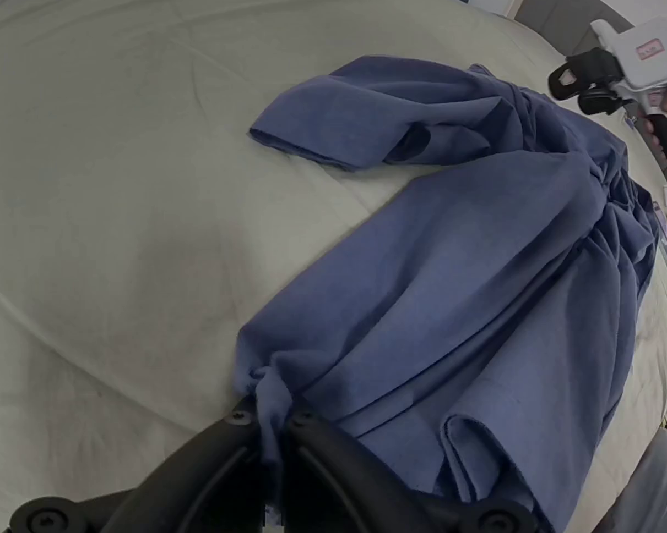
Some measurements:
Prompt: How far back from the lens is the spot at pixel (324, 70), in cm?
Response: 21.3cm.

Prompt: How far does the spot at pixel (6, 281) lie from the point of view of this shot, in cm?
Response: 8.6cm.

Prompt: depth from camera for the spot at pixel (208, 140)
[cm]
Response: 15.0cm.

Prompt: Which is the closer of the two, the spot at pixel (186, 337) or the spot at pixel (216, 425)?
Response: The spot at pixel (216, 425).

